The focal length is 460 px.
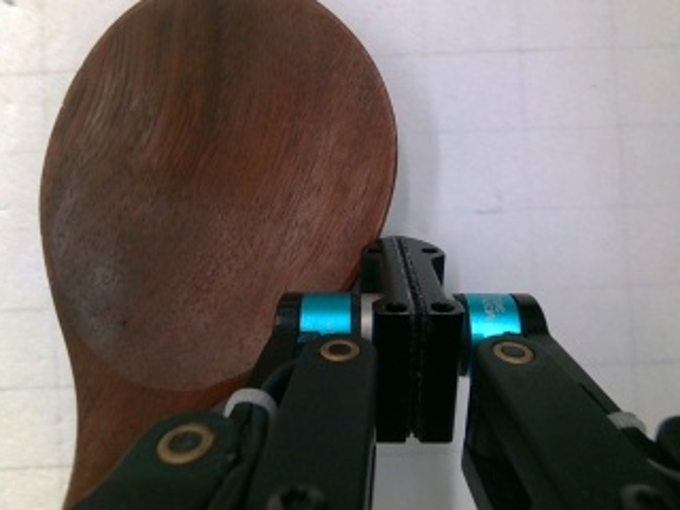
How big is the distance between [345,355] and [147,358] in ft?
0.154

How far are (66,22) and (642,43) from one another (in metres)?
0.144

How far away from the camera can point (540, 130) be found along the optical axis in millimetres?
112

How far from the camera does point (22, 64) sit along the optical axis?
4.60 inches

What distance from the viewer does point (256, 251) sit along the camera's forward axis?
9.1 centimetres

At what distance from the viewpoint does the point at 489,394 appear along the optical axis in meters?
0.063

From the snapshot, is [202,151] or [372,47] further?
[372,47]

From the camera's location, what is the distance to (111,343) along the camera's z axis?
0.301 feet

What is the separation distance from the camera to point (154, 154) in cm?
9.0

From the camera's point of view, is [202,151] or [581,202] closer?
[202,151]

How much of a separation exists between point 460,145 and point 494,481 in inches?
3.01

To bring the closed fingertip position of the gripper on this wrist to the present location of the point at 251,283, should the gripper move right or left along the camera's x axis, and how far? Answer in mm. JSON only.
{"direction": "left", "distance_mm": 30}

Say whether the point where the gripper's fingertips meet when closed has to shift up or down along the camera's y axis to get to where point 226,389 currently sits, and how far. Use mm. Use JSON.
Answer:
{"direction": "down", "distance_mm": 19}

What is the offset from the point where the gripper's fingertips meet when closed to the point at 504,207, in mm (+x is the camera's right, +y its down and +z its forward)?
(28, -19, -1)

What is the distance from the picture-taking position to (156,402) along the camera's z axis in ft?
0.302

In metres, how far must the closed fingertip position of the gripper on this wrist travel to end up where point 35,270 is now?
0.089

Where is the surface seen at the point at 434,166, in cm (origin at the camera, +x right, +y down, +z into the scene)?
(2.3, -2.2, 11.3)

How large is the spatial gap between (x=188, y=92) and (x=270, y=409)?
0.062 metres

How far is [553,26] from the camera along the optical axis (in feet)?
0.369

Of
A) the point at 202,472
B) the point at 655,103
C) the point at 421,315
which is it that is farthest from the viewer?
the point at 655,103

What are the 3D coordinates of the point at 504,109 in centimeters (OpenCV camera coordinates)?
(4.1, -3.6, 11.3)

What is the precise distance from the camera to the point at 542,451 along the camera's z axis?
0.166ft

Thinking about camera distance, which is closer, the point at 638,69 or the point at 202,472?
the point at 202,472

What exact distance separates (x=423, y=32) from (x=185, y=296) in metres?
0.084

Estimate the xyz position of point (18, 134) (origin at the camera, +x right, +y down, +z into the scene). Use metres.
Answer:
(-0.081, -0.030, 0.117)

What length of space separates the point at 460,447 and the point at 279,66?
9.5 centimetres

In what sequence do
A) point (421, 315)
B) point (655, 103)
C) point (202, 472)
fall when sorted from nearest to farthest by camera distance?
point (202, 472) → point (421, 315) → point (655, 103)
